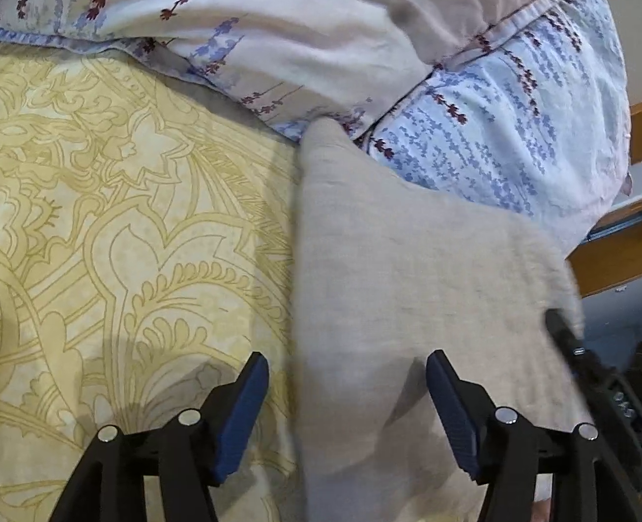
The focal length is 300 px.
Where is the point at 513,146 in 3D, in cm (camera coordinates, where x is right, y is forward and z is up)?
(16.6, 21.4, 10.5)

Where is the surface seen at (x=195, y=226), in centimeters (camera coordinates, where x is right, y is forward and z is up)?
(-6.1, 13.9, 1.7)

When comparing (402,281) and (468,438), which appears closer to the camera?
(468,438)

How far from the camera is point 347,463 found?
112mm

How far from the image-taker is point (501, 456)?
55 millimetres

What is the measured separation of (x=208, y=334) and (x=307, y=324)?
45mm

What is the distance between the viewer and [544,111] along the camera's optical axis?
0.199 m

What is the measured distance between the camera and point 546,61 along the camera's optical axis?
169mm

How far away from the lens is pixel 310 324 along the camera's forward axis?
130mm

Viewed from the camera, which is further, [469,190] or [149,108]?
[469,190]

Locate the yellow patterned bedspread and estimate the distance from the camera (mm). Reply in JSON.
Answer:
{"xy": [103, 218], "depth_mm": 106}

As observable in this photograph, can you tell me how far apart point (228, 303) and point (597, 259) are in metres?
1.834

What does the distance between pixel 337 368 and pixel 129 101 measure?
0.176 metres

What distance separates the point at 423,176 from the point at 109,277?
228mm

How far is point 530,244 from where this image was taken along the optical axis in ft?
0.633

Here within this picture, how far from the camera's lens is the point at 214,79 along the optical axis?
15.7 centimetres

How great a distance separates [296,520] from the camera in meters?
0.110

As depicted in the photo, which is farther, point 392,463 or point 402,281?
point 402,281

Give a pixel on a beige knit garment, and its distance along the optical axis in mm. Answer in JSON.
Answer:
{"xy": [414, 277], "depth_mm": 152}
